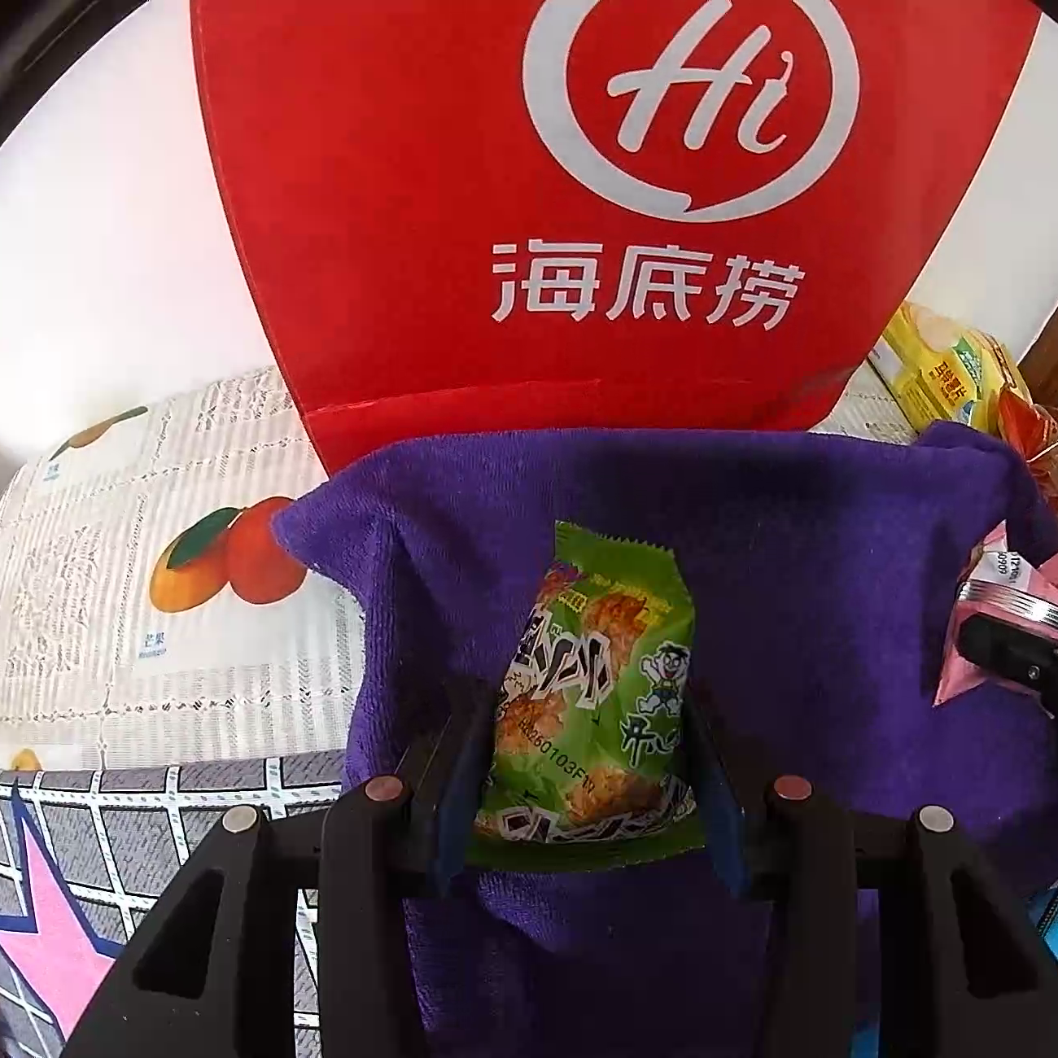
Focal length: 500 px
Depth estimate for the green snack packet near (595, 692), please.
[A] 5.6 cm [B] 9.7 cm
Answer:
[B]
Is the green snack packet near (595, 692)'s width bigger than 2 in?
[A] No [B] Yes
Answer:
[A]
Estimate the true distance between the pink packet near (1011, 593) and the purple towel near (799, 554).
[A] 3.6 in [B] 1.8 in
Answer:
[A]
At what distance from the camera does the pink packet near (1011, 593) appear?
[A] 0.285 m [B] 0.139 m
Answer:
[B]
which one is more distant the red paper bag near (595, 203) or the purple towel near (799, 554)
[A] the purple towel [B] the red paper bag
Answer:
[A]
